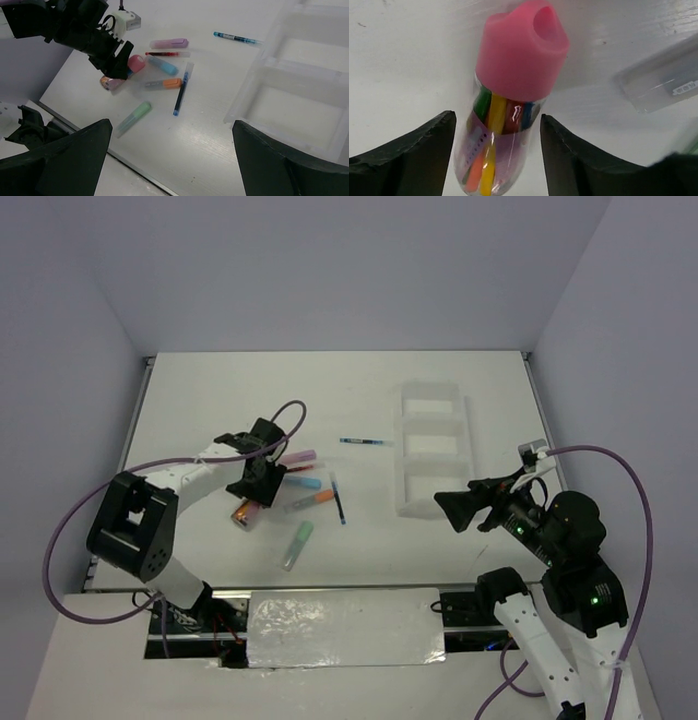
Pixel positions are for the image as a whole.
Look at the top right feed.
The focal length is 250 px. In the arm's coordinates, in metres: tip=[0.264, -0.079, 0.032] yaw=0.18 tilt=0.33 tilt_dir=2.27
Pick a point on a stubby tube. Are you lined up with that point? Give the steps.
Stubby tube: at (522, 57)
Going straight down, the gripper lands at: (496, 118)
Gap right in the image ≈ 0.016 m
Gap up in the image ≈ 0.048 m
Image right, in the arm's axes = (cos(yaw), sin(yaw)) = (cos(0.18), sin(0.18)) = (0.984, 0.179)
Image up, in the arm's axes = (-sin(yaw), cos(yaw)) = (-0.179, 0.984)
Move = gap right * image right + gap up * image up = 0.016 * (0.984, 0.179) + 0.048 * (-0.179, 0.984) = (0.007, 0.050) m
Target = tip + move = (0.264, -0.079) + (0.007, 0.050) = (0.271, -0.029) m
Length of the move = sqrt(0.007^2 + 0.050^2) = 0.050 m
Lined up (within 0.02 m)? 0.050 >= 0.02, so no
